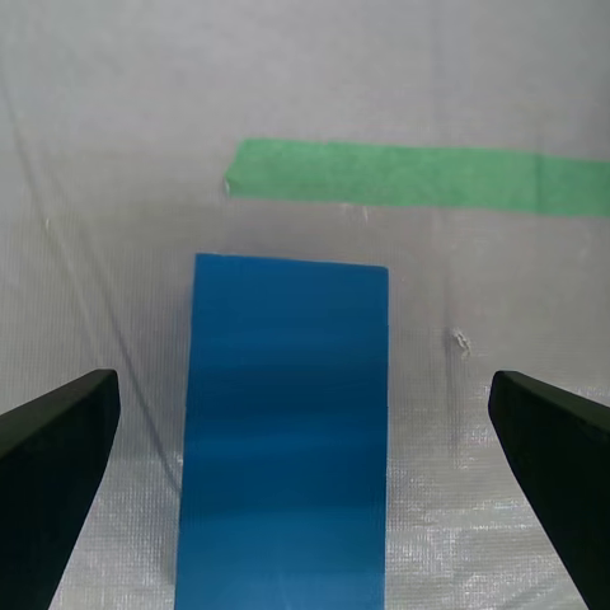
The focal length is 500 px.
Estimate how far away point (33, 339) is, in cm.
13.1
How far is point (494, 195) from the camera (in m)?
0.150
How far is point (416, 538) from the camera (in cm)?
13.6
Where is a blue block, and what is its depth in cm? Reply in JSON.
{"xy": [281, 528], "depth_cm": 9.4}
